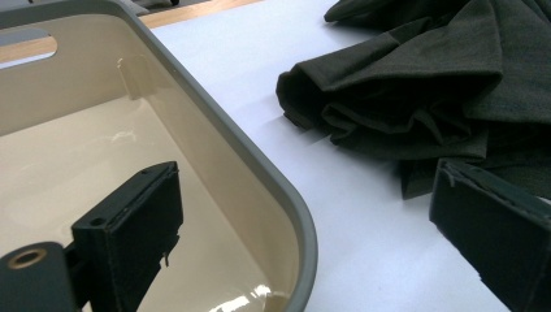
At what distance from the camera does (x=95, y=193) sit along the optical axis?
20.7 centimetres

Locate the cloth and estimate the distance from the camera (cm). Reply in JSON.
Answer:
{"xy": [416, 98], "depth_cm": 18.4}

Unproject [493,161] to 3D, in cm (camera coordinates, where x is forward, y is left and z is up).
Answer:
(18.9, -14.6, -0.4)

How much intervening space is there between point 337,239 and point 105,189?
0.564ft

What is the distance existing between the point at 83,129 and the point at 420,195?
286 millimetres

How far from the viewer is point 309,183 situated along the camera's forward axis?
0.713 ft

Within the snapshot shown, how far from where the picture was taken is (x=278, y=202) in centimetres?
10.6

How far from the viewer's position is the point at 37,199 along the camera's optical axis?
0.203 m

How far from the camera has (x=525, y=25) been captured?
18.9 cm

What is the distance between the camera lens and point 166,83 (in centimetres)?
18.1

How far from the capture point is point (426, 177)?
194mm

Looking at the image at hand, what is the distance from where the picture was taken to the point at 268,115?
268mm

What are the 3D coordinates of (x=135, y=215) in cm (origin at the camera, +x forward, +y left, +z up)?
(6.7, 3.4, -1.4)

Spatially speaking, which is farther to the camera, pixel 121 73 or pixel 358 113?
pixel 121 73

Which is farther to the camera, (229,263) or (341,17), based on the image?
(341,17)

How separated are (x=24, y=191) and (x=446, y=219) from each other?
26.7 cm

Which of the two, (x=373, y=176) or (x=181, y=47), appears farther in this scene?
(x=181, y=47)

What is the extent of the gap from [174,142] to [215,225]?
8.6cm
